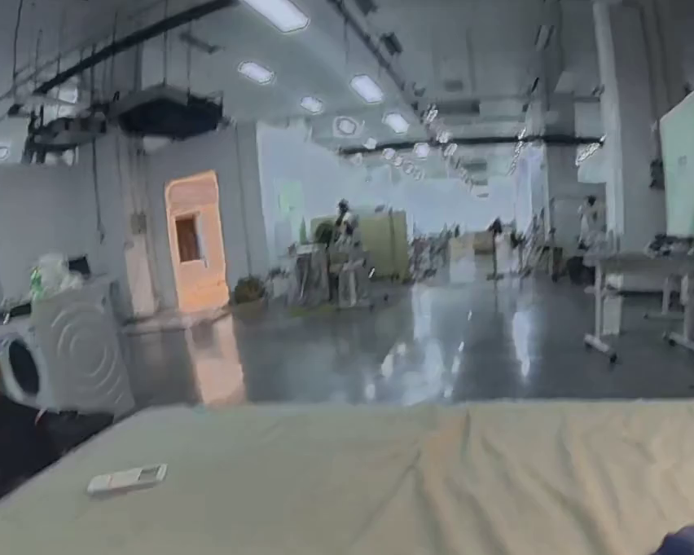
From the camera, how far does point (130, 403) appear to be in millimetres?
2636

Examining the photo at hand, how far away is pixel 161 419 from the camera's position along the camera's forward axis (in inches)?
44.02

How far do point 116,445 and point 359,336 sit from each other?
11.424ft

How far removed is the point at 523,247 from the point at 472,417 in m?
6.447

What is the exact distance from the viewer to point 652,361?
104.50 inches

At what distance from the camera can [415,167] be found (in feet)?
24.534

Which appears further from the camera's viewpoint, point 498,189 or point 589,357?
point 498,189

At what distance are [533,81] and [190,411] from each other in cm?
790.1

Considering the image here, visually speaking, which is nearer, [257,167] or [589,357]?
[589,357]

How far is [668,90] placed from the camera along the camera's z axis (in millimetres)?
5024

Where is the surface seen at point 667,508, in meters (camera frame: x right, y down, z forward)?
(0.443, 0.294, 0.472)

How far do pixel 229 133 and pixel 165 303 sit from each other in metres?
3.011

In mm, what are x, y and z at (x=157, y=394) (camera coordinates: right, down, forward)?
(-1456, 805, 3285)

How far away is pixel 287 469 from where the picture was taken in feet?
2.476

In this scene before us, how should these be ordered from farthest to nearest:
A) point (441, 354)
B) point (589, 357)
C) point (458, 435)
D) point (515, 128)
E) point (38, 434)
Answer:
point (515, 128) → point (441, 354) → point (589, 357) → point (38, 434) → point (458, 435)

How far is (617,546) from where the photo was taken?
422mm

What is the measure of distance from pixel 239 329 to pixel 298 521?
16.820 feet

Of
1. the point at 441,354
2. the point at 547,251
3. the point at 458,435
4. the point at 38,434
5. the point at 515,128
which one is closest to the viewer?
the point at 458,435

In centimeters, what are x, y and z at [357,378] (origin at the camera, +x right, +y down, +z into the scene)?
(7.0, 67.7, 307.5)

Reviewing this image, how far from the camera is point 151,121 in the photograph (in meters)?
6.831

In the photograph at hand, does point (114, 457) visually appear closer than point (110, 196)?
Yes

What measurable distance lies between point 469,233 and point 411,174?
137.4cm

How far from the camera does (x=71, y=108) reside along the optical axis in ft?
21.056
